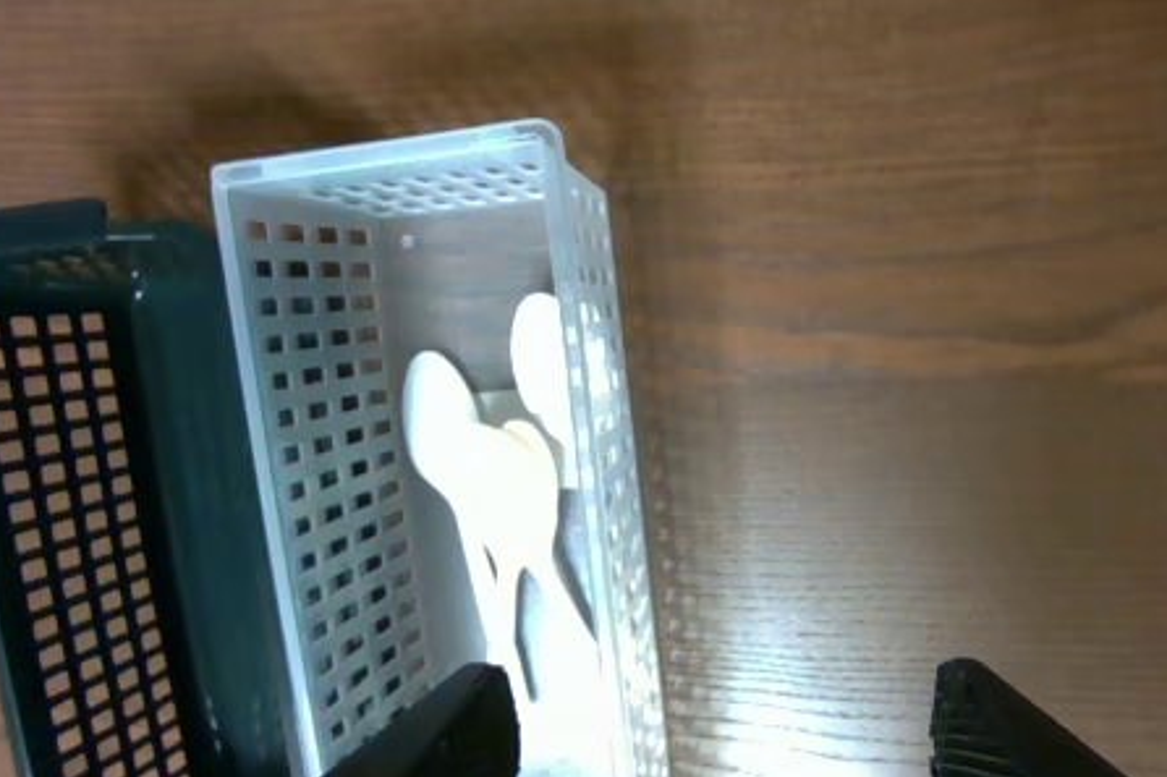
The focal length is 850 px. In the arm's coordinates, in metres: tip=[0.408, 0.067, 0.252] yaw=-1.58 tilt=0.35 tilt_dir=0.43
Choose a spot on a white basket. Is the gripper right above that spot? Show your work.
White basket: at (393, 236)
Where the gripper would land: (808, 431)
Error right in the image ~ -0.179 m
Error up in the image ~ 0.081 m
Image right, in the arm's axes = (cos(yaw), sin(yaw)) = (cos(-1.58), sin(-1.58)) = (-0.009, -1.000)
Image up, in the arm's axes = (-sin(yaw), cos(yaw)) = (1.000, -0.009)
Move = error right * image right + error up * image up = -0.179 * (-0.009, -1.000) + 0.081 * (1.000, -0.009) = (0.083, 0.178) m
Target = tip + move = (0.408, 0.067) + (0.083, 0.178) = (0.491, 0.245) m
Distance to move = sqrt(0.083**2 + 0.178**2) = 0.196 m
Lined up (within 0.02 m)? 0.196 >= 0.02, so no
